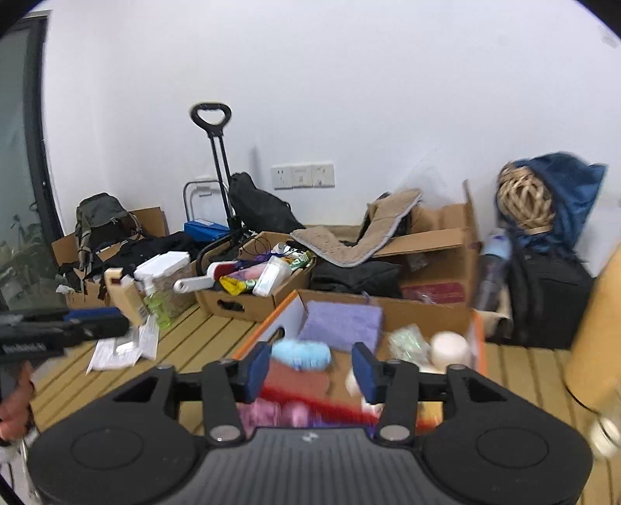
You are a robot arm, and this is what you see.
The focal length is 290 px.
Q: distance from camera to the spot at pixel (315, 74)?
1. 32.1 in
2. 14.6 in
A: 1
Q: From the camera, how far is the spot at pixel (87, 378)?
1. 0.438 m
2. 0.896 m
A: 1
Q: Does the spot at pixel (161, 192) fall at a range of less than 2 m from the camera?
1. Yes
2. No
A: 1
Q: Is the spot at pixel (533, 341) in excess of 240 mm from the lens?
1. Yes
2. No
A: 1
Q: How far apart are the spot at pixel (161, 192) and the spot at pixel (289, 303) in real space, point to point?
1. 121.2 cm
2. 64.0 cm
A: 1
